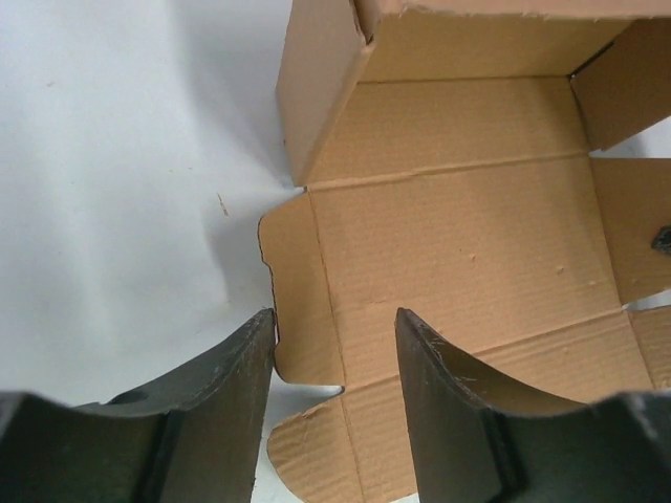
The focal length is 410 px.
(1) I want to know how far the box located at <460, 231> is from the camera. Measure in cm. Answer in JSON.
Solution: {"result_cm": 20.3}
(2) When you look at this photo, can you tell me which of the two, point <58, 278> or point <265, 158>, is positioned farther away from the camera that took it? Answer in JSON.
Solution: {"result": "point <265, 158>"}
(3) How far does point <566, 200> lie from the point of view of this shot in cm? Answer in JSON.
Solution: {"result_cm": 22.3}
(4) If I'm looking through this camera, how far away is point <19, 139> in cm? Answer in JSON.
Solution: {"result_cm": 15.1}
